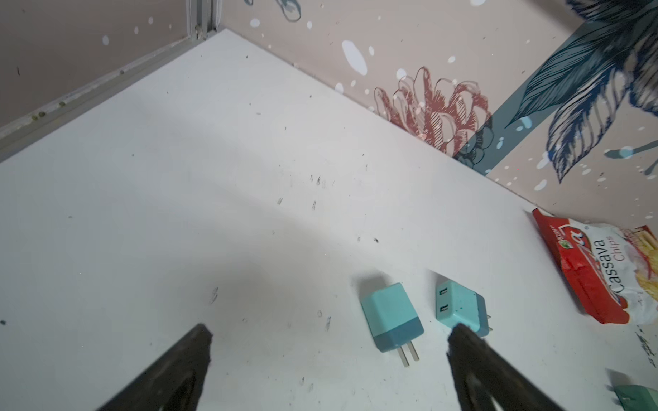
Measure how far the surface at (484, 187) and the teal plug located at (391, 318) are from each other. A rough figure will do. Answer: About 38 centimeters.
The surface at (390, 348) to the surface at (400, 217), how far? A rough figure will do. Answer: About 16 centimeters.
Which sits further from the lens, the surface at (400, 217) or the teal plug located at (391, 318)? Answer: The surface at (400, 217).
